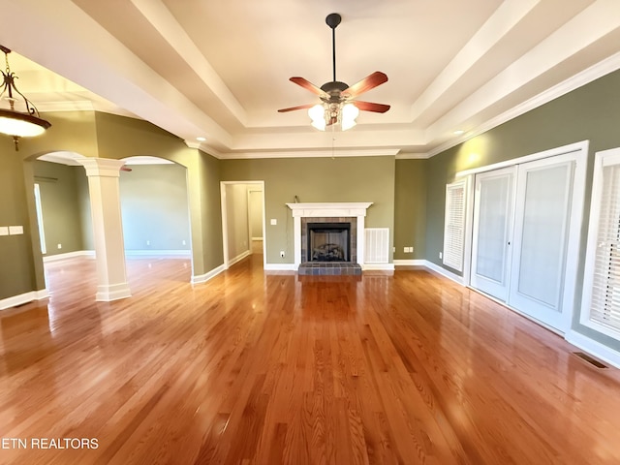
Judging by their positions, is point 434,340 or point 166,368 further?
point 434,340

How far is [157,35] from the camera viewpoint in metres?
2.15

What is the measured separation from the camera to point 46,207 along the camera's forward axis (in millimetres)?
6645

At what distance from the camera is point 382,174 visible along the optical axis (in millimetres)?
5617

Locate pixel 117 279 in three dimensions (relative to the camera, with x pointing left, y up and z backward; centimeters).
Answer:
(305, -75, -393)

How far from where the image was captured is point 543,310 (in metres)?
2.95

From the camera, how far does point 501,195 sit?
3.66 meters

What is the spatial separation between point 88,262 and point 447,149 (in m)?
9.36

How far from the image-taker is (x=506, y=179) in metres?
3.56

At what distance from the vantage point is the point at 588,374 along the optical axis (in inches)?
82.2

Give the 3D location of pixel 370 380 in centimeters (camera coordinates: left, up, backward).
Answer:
(-50, -121, -203)

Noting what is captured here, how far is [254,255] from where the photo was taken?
7777mm

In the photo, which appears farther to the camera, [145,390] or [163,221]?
[163,221]

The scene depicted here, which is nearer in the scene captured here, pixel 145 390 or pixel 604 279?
pixel 145 390

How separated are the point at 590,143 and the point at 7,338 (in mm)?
6344

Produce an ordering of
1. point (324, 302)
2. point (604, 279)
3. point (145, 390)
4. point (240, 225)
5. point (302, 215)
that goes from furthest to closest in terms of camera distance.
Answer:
1. point (240, 225)
2. point (302, 215)
3. point (324, 302)
4. point (604, 279)
5. point (145, 390)

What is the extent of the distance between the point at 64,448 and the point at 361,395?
6.14 feet

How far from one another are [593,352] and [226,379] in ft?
11.2

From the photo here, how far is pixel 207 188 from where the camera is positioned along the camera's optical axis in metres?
5.09

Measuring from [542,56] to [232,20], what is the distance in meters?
2.98

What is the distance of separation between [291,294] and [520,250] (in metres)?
3.33

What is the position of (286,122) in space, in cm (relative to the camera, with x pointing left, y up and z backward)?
(45, 207, -466)

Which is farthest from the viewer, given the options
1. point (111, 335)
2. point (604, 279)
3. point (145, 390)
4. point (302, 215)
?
point (302, 215)
